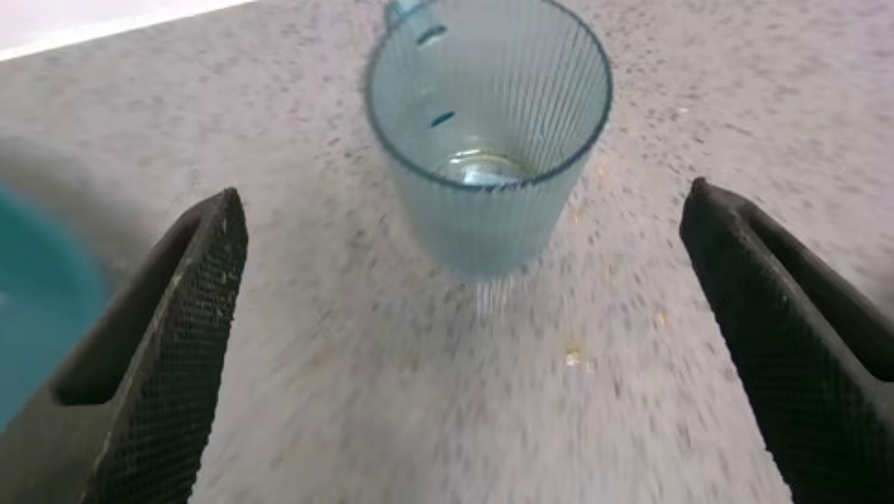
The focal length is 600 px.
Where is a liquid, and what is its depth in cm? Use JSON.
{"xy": [478, 167], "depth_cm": 31.3}
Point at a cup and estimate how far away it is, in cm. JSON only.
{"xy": [491, 73], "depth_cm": 25.9}
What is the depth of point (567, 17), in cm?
21.3
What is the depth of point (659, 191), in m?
0.302
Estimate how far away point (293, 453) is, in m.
0.266
